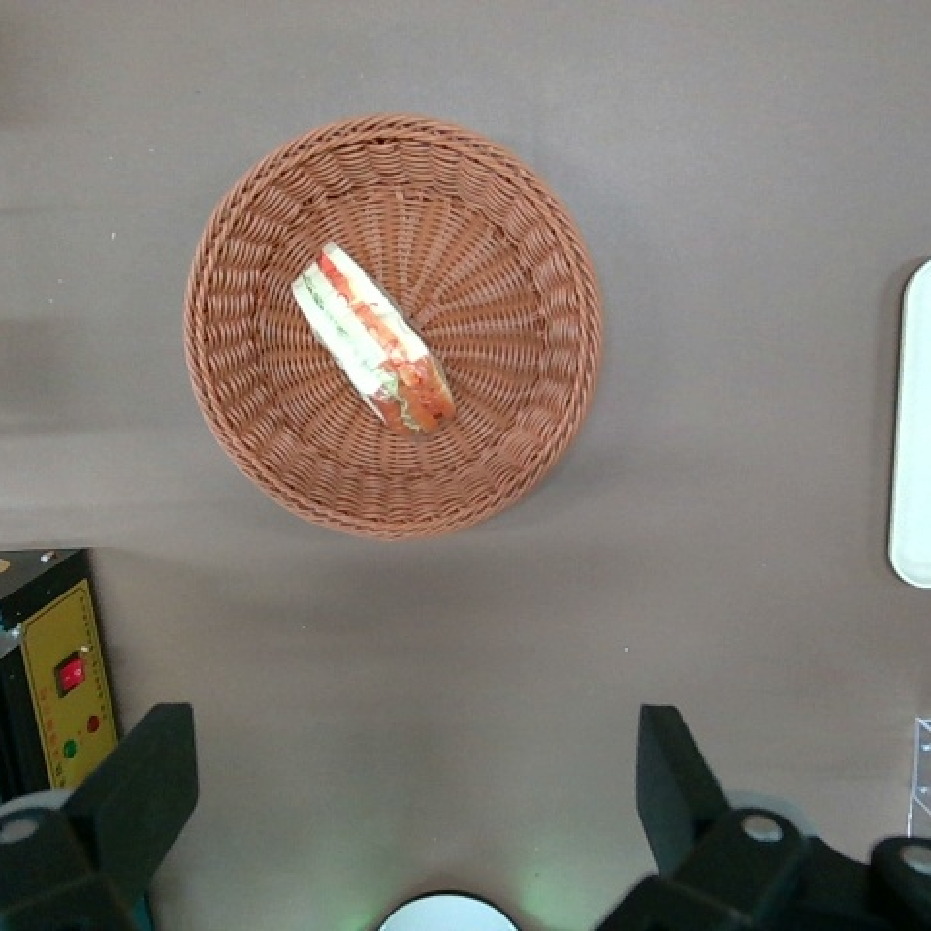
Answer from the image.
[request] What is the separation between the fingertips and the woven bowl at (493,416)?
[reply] Around 42.8 cm.
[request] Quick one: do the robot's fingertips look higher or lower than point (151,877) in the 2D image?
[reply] Higher.
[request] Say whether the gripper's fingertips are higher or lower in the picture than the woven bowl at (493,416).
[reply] Lower.
